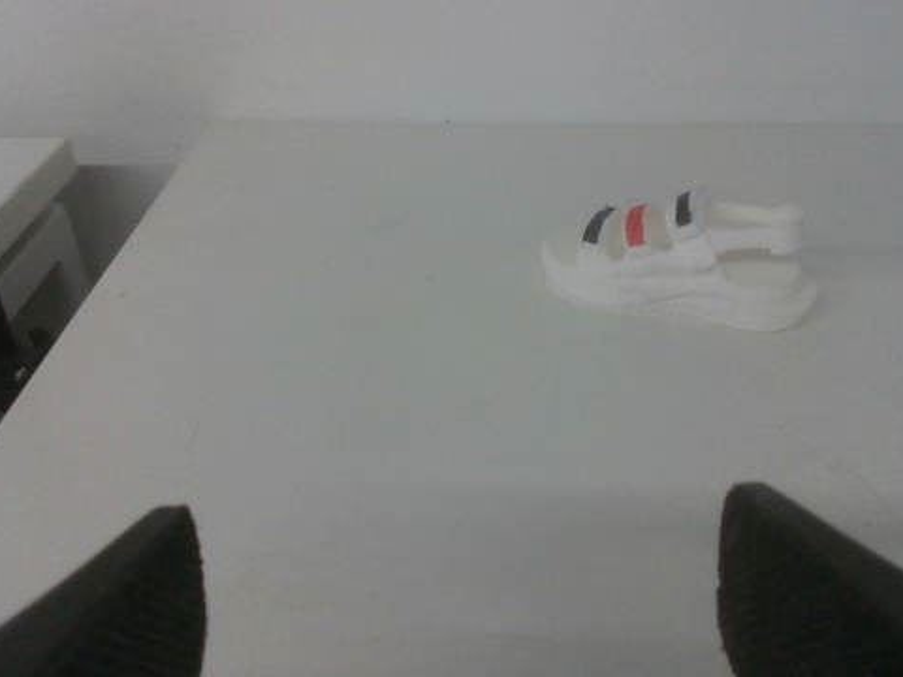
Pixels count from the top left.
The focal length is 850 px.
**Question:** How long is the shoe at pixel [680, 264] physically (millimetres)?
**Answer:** About 107 millimeters

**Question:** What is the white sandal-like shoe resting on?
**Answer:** A pale, flat surface

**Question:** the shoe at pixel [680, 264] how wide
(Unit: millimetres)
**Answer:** About 60 millimeters

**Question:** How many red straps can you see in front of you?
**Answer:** There is one red strap.

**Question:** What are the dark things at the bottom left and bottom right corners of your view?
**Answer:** Your gripper's fingers

